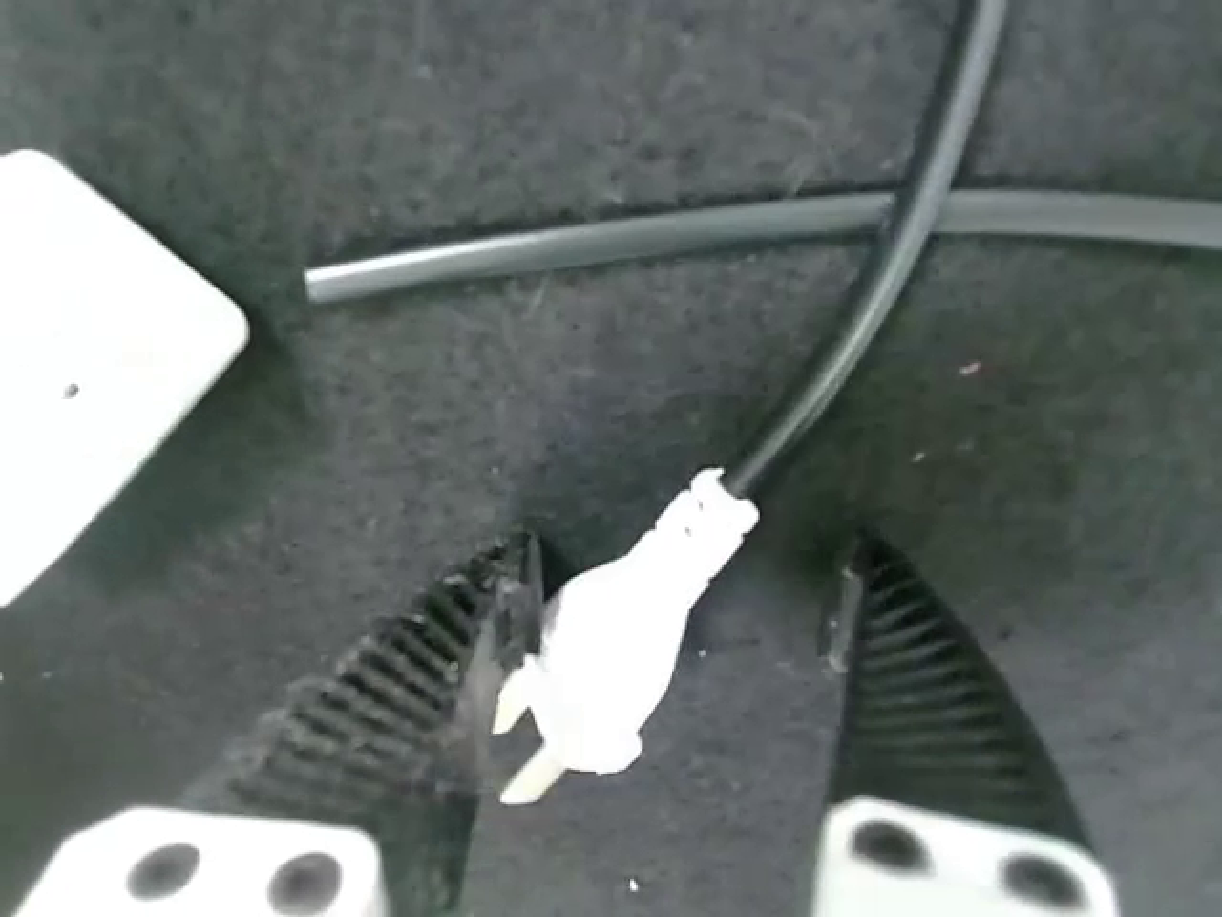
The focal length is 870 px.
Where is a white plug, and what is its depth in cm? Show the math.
Location: (615, 646)
Endpoints: (549, 605), (673, 668)
Span in pixels = sqrt((673 - 549)^2 + (668 - 605)^2) = 139 px
Real span: about 1.9 cm
Distance from the camera = focal length * real span / span in pixels = 870 * 1.9 / 139 = 11.9 cm
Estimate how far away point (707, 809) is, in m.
0.14
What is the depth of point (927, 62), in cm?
8.7
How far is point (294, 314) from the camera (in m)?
0.10
